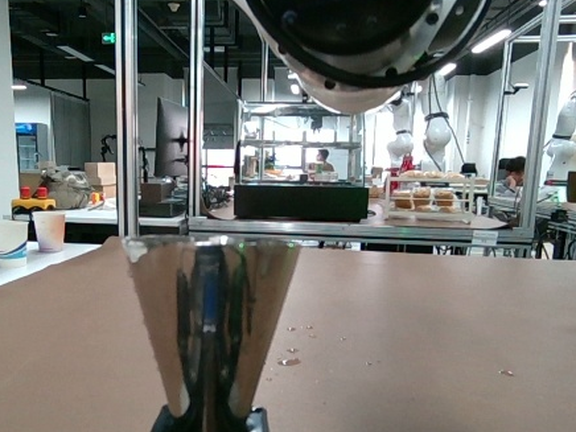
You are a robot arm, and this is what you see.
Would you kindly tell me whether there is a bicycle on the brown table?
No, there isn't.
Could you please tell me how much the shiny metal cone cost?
I'm afraid the photo can't tell me what it cost.
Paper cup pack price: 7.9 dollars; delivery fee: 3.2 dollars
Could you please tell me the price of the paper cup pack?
7.9 dollars
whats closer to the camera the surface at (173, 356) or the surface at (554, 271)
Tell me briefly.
The surface at (173, 356), by the look of it.
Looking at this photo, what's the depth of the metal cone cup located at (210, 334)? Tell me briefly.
Around 0.4 ft.
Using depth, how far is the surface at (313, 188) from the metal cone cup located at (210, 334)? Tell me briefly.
About 5.8 ft apart.
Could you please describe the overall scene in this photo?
This is an indoor workspace that looks like a robotics lab, with a brown-covered table in front and metal frames behind it. A shiny, cone-shaped metal object stands in the foreground, and part of a white and black robot hangs from above. Further back there are shelves, white robot arms and a few people.
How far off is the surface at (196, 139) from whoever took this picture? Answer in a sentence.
I'd estimate 5.9 ft.
